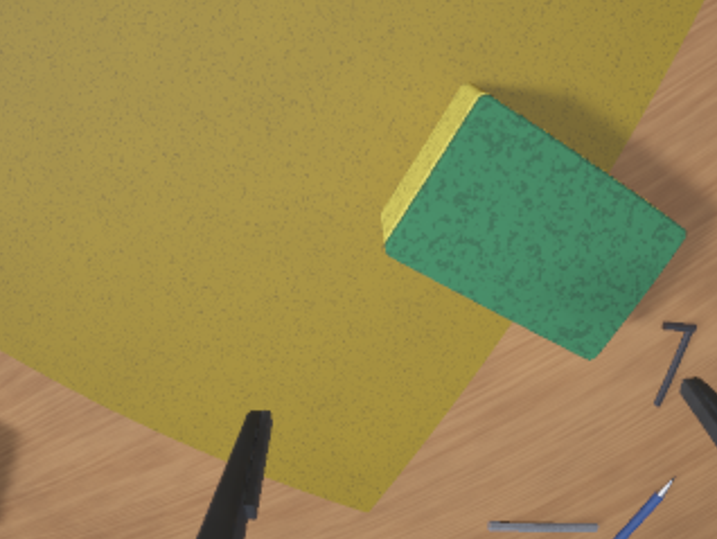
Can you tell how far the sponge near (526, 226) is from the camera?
approximately 19.8 cm
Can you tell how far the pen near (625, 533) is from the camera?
approximately 31.7 cm
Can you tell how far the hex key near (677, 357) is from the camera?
approximately 26.5 cm
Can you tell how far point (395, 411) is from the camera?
approximately 27.6 cm
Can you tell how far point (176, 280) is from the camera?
approximately 24.7 cm
